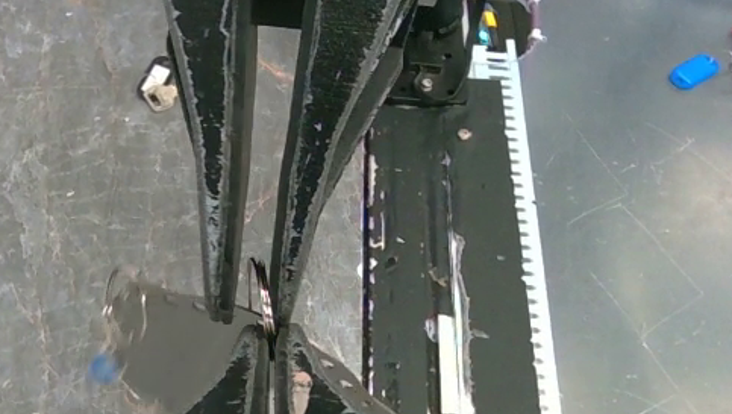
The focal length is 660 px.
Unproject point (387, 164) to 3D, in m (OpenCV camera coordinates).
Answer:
(0.014, -0.033, 0.527)

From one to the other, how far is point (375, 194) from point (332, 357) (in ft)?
0.450

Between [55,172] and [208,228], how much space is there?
1.366 ft

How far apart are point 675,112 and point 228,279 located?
1.795 ft

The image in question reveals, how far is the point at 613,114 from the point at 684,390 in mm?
233

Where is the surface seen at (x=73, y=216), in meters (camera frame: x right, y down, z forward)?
(-0.219, 0.006, 0.468)

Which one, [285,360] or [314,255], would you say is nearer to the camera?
[285,360]

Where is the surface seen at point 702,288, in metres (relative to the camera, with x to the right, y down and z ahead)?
(0.241, 0.061, 0.505)

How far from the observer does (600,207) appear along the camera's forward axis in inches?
20.96

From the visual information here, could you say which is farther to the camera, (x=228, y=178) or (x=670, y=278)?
(x=670, y=278)

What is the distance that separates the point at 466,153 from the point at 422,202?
0.059 meters

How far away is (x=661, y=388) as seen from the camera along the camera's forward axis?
1.512 feet

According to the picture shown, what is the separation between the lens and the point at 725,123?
1.940 feet

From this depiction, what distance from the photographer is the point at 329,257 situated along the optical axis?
479 millimetres

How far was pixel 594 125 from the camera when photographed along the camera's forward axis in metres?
0.574

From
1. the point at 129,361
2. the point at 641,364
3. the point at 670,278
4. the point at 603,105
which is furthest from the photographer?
the point at 603,105

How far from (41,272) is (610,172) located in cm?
44.2

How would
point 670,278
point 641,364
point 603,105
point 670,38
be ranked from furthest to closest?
point 670,38
point 603,105
point 670,278
point 641,364

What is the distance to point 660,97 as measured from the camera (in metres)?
0.598

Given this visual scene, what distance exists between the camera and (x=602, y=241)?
0.516 m

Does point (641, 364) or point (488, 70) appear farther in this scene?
point (488, 70)

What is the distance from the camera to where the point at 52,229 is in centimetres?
45.9

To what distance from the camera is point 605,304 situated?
0.488 metres
